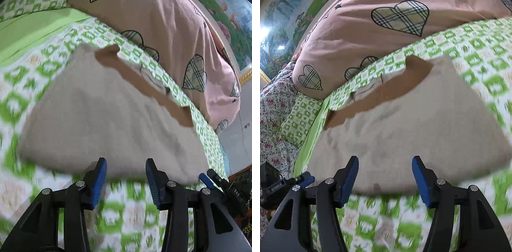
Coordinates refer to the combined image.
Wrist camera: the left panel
camera to the spot at pixel x=63, y=54 distance pls
Answer in millimetres.
185 mm

camera to the spot at pixel x=34, y=181 distance pls
Answer in millimetres.
84 mm

camera to the spot at pixel x=148, y=198 distance pls
Answer in millimetres.
159 mm

camera to the spot at pixel x=44, y=51 distance pls
Answer in millimetres.
159 mm

camera to the spot at pixel x=111, y=168 distance pls
Answer in millimetres.
139 mm

camera to the spot at pixel x=52, y=93 distance pls
Answer in millimetres.
128 mm

What is the direct line distance between the spot at pixel x=52, y=93 and the spot at pixel x=73, y=194 (millimetres)?
124 mm

